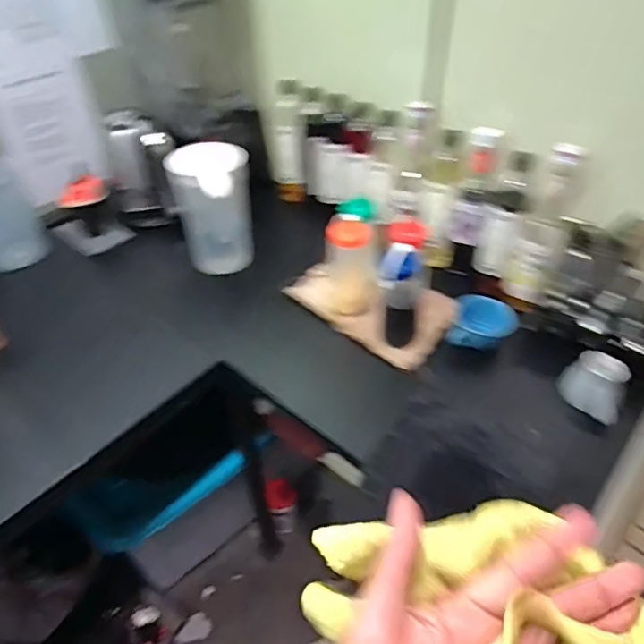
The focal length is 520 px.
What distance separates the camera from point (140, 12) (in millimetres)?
1122

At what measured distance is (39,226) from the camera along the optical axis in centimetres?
119.6

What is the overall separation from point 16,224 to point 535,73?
1.07 meters

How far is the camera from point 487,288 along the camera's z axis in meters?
1.09

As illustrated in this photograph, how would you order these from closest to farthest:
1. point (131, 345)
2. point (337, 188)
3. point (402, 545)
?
point (402, 545), point (131, 345), point (337, 188)

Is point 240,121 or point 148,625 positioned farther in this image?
point 148,625

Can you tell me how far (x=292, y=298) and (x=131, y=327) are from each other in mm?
341

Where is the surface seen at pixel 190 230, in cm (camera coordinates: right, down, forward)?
(-27.9, -19.4, 110.9)

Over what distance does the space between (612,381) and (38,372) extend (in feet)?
3.19

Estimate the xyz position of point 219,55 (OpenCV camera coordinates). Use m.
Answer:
(-0.221, -0.574, 1.130)

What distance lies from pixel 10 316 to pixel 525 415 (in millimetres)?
967

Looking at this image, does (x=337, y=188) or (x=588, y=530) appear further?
(x=337, y=188)

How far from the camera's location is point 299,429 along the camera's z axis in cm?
107.0

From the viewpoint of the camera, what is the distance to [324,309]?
103.8 cm

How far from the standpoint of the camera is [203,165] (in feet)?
3.12

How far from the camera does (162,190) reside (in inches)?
48.46

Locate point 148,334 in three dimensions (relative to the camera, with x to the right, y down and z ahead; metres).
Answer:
(-0.352, 0.026, 1.060)

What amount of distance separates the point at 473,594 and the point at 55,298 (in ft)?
3.45

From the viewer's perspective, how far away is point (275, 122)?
119.3 cm

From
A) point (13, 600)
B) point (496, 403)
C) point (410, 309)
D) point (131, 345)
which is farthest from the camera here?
point (13, 600)

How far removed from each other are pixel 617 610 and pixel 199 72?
1.18m

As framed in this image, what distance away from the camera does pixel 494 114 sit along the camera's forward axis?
0.92 metres

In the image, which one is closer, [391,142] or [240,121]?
[391,142]
